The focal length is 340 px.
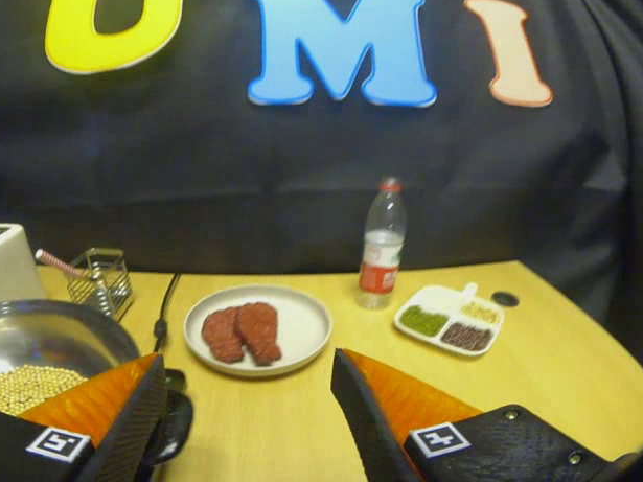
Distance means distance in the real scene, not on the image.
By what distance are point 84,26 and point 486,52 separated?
794 mm

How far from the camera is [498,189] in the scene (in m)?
0.642

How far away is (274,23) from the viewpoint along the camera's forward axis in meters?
0.467

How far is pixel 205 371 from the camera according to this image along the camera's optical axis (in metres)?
0.375

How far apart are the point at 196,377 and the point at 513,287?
1.973ft

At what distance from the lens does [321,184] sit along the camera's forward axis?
0.597 meters

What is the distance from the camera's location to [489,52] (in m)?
0.533

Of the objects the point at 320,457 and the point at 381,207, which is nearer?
the point at 320,457

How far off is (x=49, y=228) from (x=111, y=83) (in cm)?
36.9

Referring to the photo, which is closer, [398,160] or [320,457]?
[320,457]

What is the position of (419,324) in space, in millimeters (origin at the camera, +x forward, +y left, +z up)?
(476, -152, -140)

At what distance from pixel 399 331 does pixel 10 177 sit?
0.810m

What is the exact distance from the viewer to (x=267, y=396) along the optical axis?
34.9 centimetres

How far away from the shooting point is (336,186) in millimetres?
603

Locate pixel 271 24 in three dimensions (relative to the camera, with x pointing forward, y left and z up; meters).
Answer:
(0.467, 0.063, 0.426)

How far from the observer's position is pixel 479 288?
1.976 feet

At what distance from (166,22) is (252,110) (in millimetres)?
245

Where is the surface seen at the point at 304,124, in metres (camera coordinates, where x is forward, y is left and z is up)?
(0.551, 0.022, 0.228)

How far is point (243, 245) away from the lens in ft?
2.023

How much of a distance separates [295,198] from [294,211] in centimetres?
2.9

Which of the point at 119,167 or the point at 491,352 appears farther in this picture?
the point at 119,167
